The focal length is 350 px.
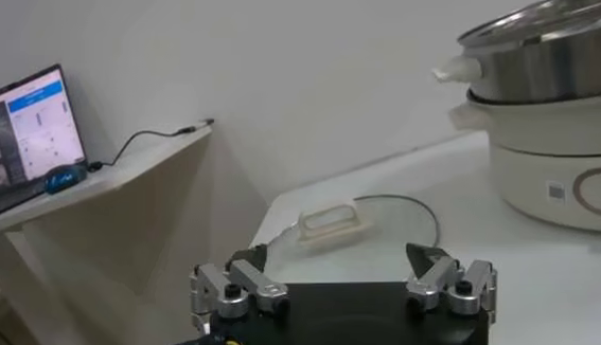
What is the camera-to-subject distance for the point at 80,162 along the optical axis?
31.37 inches

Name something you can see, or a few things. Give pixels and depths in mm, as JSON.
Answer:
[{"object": "laptop", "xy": [23, 129], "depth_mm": 832}]

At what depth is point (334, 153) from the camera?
0.783 m

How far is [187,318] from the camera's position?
40.01 inches

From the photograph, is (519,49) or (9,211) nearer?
(519,49)

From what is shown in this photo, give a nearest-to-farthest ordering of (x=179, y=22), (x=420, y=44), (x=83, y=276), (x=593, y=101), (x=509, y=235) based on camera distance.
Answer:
(x=593, y=101)
(x=509, y=235)
(x=420, y=44)
(x=179, y=22)
(x=83, y=276)

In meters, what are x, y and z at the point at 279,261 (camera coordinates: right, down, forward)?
(-0.031, 0.134, 0.528)

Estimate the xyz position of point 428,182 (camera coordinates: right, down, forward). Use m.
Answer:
(0.219, 0.017, 0.583)

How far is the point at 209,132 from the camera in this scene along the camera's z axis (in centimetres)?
81.0

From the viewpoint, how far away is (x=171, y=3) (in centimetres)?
72.7

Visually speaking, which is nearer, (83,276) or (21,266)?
(21,266)

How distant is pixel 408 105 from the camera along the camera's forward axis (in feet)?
2.364

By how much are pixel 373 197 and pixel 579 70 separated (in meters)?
0.376

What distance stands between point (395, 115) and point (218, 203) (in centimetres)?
47.0

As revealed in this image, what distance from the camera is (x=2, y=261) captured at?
0.803 metres

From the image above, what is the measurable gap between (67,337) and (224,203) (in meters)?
0.522

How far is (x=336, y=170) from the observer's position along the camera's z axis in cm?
79.5

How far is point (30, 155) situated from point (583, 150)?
40.49 inches
